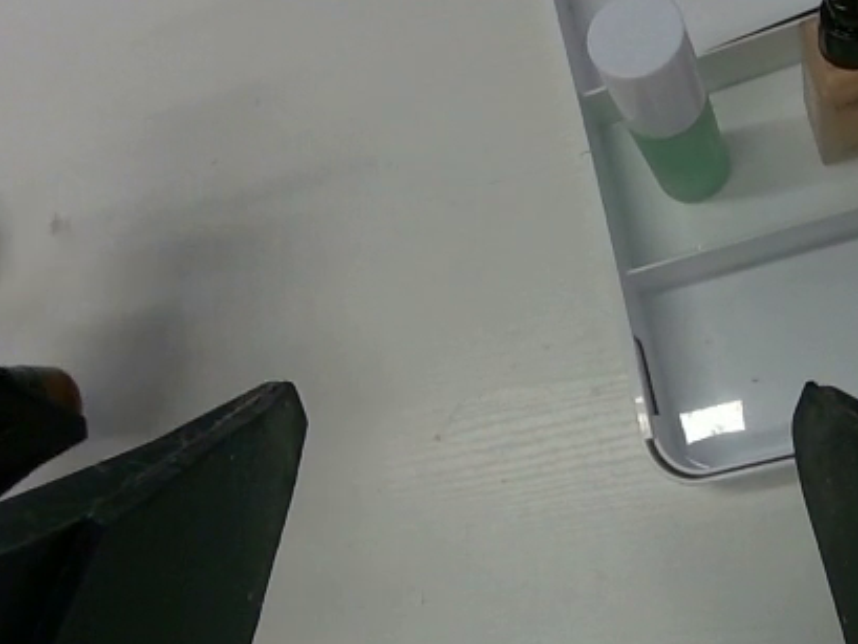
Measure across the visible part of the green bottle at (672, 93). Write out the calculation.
True size ≈ 2.7 cm
Edge pixels: (619, 111), (701, 84)
Size in pixels = √((701 − 619)² + (111 − 84)²) = 86 px
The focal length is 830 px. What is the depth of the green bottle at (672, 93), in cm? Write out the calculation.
Depth = focal length × true size ÷ size in pixels = 830 × 2.7 ÷ 86 = 26.1 cm
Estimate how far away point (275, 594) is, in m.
0.373
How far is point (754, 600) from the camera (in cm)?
31.1
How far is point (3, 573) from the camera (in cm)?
7.0
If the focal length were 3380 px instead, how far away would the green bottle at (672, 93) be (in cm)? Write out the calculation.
Depth = focal length × true size ÷ size in pixels = 3380 × 2.7 ÷ 86 = 106.1 cm
